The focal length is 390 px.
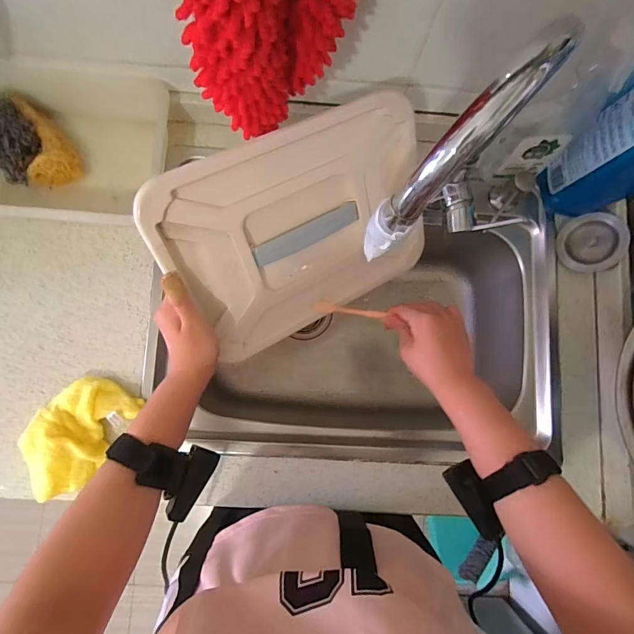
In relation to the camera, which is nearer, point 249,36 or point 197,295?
point 249,36

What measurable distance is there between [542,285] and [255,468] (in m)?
0.485

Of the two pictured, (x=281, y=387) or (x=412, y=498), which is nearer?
(x=412, y=498)

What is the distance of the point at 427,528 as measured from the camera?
1213 mm

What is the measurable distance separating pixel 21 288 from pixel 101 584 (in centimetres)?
41.4

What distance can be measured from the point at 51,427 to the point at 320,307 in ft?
1.190

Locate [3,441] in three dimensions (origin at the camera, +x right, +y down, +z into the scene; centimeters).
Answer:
(-40.2, 16.0, 50.4)

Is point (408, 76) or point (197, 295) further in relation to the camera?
point (408, 76)

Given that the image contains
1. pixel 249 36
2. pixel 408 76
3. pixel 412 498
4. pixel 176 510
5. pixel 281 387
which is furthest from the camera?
pixel 281 387

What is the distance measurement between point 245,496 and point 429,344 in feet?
1.032

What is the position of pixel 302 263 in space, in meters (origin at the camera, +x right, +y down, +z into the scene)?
(-0.017, -0.061, 0.444)

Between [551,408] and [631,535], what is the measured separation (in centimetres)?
56.0

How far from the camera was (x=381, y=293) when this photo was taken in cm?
77.0

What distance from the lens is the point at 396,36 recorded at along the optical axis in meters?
0.425

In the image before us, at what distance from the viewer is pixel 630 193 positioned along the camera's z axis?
506 mm

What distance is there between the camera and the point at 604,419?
0.551m

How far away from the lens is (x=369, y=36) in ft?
1.394

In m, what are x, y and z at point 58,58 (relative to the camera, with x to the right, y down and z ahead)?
(-0.317, -0.316, 0.481)

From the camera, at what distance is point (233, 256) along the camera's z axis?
40.3cm

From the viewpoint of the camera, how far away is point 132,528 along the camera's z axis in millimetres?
328

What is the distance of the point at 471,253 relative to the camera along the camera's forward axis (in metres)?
0.727

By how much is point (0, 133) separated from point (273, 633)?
2.008ft

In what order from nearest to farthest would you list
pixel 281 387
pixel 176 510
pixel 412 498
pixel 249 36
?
pixel 249 36
pixel 176 510
pixel 412 498
pixel 281 387
